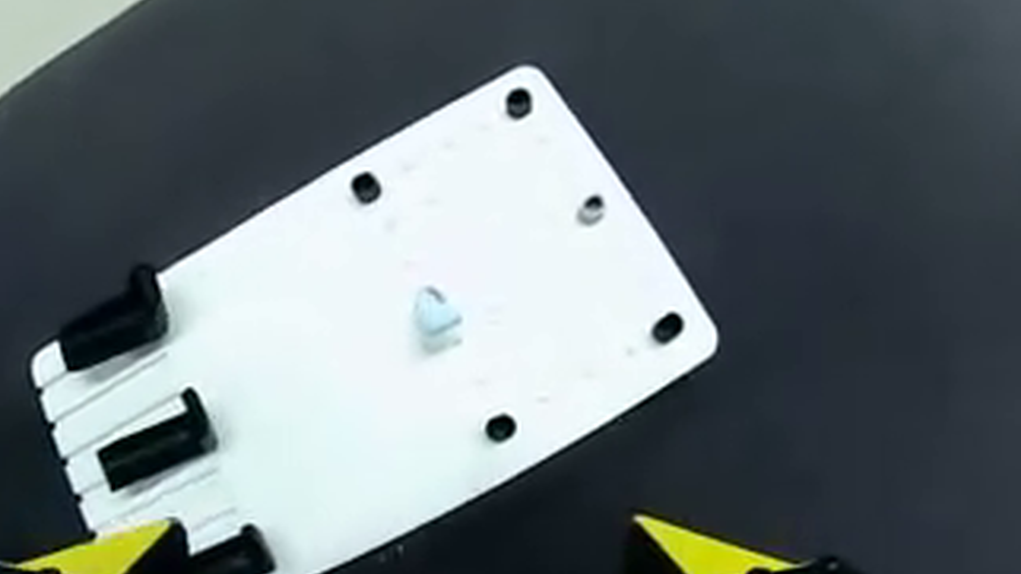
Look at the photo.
Q1. Judging by the image, how wide do you think the board is?
A1. 6.2 inches

